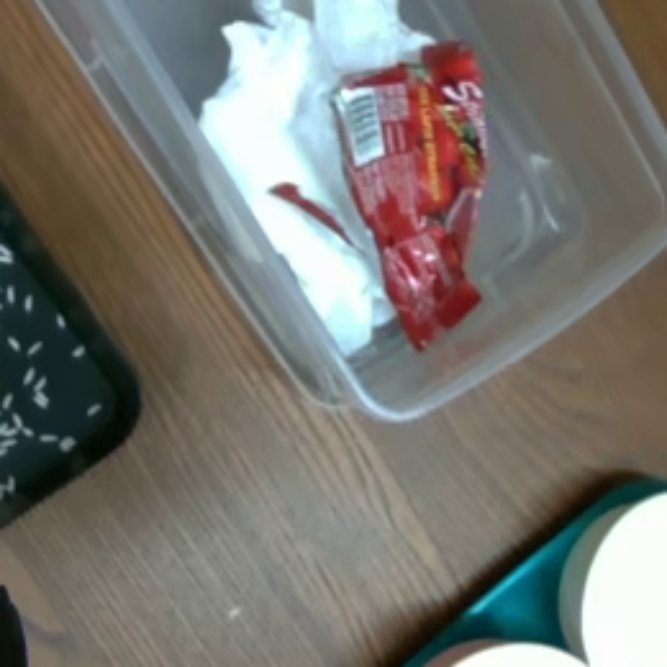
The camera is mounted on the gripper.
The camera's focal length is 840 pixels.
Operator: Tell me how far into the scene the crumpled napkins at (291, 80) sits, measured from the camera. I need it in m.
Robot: The camera sees the crumpled napkins at (291, 80) at a depth of 0.372 metres.
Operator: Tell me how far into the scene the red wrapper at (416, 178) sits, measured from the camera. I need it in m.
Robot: The camera sees the red wrapper at (416, 178) at a depth of 0.393 metres.
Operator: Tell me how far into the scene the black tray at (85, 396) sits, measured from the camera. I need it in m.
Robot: The camera sees the black tray at (85, 396) at a depth of 0.372 metres.
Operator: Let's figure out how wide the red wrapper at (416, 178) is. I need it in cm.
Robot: The physical width of the red wrapper at (416, 178) comes out to 5.9 centimetres.
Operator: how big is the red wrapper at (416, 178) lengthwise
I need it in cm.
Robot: The span of the red wrapper at (416, 178) along its longest direction is 12.6 centimetres.
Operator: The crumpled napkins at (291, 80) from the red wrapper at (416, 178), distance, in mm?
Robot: The red wrapper at (416, 178) lies at a distance from the crumpled napkins at (291, 80) of about 72 millimetres.
